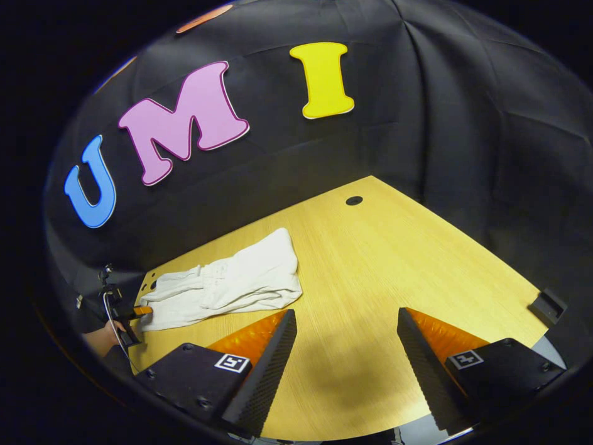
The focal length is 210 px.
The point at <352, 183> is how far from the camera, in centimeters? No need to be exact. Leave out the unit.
73

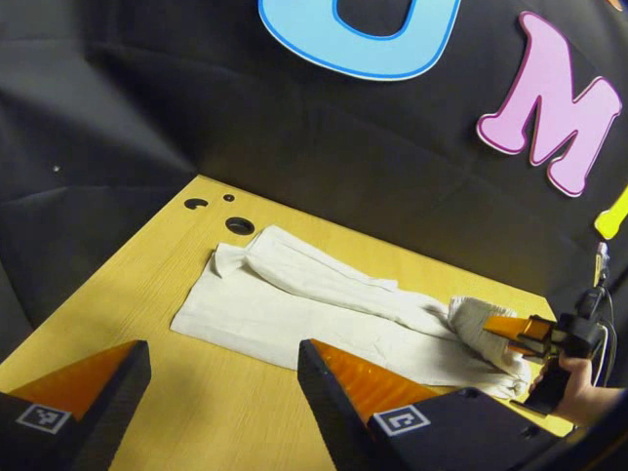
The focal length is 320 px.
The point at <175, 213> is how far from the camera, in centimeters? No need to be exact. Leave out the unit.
52

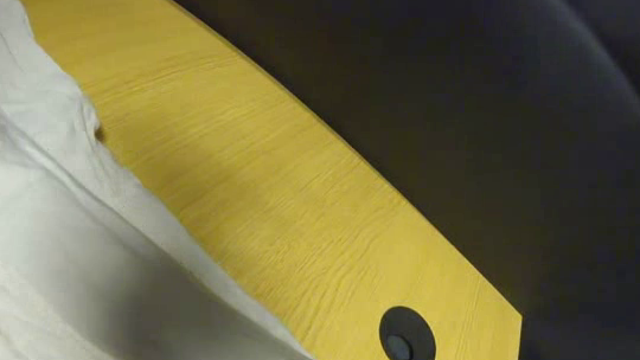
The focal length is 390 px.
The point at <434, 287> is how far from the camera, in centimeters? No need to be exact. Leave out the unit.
31

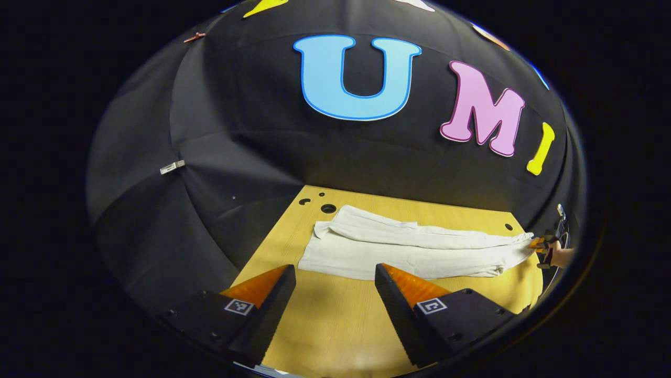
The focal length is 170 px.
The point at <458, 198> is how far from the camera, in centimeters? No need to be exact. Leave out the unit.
56

